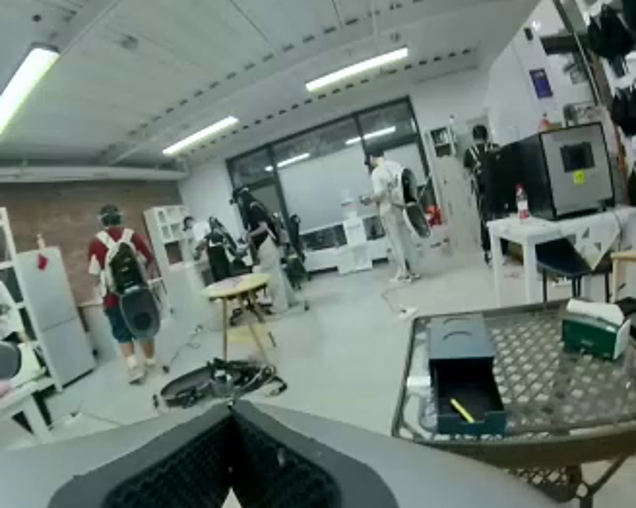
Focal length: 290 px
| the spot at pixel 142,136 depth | 3347 millimeters. |
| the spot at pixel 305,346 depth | 2588 millimeters. |
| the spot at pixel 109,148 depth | 3454 millimeters. |
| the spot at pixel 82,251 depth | 3113 millimeters. |
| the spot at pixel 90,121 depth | 2566 millimeters. |
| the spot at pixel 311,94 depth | 4337 millimeters. |
